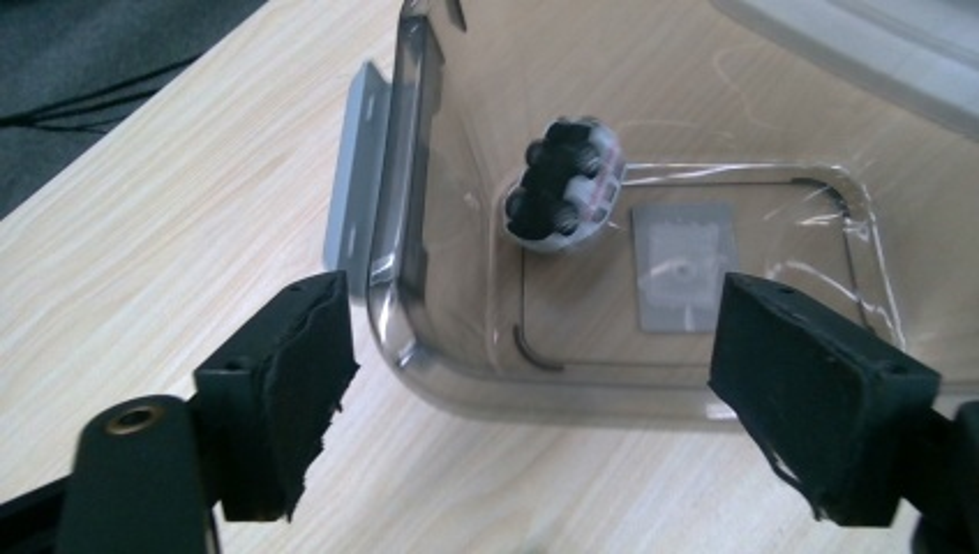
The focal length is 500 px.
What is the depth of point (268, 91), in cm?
33.5
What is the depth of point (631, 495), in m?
0.231
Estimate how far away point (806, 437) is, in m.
0.075
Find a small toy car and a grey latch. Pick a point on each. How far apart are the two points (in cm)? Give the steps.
Small toy car: at (564, 181), depth: about 23.4 cm
Grey latch: at (352, 174), depth: about 16.8 cm
Offset in the image plane: about 8.2 cm
Depth offset = 23.4 - 16.8 = 6.6 cm
Total distance = sqrt(offset in the image plane^2 + depth offset^2) = sqrt(8.2^2 + 6.6^2) = 10.5 cm
